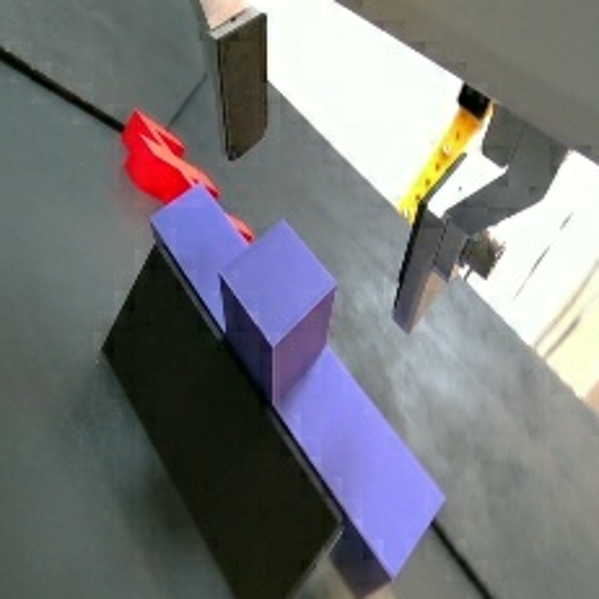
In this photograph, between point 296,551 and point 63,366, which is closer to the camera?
point 296,551

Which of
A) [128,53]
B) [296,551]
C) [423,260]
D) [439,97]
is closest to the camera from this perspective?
[423,260]

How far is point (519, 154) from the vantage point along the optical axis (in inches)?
3.47

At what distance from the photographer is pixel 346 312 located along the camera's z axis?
42.6 cm

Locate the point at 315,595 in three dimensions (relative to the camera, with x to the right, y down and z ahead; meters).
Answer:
(0.007, 0.103, 0.189)

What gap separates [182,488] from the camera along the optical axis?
0.169 metres

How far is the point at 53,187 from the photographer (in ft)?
0.860

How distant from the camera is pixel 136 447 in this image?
0.168 meters

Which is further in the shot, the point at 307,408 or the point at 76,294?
the point at 76,294

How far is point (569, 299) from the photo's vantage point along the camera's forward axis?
2.655ft

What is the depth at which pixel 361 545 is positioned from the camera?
145mm

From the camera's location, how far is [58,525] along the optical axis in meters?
0.124

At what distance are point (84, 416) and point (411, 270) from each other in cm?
13.1

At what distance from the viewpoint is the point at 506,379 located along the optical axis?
41.1 centimetres

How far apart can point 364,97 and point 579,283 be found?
25.22 inches

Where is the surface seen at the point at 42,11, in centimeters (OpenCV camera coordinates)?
(-23.9, -20.1, 36.8)

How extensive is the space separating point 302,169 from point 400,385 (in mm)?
243

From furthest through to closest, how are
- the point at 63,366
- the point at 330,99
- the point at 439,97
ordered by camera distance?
the point at 330,99 > the point at 439,97 > the point at 63,366

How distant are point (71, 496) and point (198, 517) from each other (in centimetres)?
5.0

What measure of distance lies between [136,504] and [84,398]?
42 millimetres

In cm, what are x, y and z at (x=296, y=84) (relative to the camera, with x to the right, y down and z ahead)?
(-0.8, -49.6, 123.9)

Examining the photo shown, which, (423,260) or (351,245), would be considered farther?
(351,245)

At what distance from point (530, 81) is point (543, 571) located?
0.370 meters
